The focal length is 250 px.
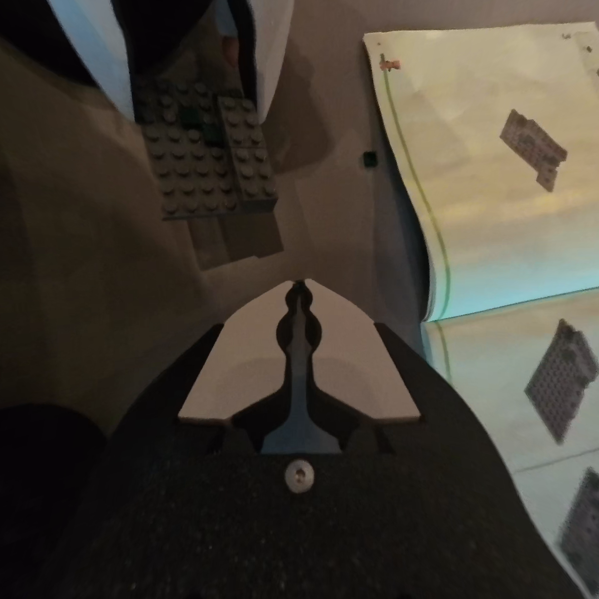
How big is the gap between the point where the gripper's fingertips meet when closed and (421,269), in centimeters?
7.9

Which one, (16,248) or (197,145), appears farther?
(16,248)

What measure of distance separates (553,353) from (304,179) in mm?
191

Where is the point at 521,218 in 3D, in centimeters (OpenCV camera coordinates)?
(12.8, -4.7, 14.5)

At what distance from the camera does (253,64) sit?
0.104 meters

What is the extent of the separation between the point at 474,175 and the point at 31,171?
25.3 cm

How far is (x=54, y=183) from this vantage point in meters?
0.140

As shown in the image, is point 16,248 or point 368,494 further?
point 16,248

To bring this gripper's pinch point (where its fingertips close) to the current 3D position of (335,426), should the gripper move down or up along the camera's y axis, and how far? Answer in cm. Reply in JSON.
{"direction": "down", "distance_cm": 4.4}

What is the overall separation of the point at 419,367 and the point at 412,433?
22 millimetres

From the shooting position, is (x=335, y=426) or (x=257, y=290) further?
(x=257, y=290)

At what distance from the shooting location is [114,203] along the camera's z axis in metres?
0.142

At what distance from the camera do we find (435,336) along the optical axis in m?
0.152

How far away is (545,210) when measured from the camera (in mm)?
146

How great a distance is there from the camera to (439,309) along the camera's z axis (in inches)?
5.62

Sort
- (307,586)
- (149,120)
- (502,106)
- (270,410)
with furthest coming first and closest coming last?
(502,106), (149,120), (270,410), (307,586)

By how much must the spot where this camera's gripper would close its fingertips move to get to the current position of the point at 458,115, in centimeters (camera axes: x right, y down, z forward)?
(10.2, -10.9, 1.7)

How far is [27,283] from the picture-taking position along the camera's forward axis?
0.135 meters

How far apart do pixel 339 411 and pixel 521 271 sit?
0.147 m

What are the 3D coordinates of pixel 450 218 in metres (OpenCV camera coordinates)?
(0.085, -0.045, 0.141)

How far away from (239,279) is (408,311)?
10.5 centimetres

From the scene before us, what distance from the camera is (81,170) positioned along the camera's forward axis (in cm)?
14.2

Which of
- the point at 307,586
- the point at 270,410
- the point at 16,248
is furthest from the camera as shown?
the point at 16,248

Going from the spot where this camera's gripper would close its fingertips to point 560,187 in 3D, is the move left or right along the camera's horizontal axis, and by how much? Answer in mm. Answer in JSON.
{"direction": "right", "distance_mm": 156}

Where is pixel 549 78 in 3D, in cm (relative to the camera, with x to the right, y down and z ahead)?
(17.0, -15.0, 17.1)

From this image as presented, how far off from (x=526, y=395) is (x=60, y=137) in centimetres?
31.4

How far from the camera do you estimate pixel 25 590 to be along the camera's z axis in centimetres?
11.1
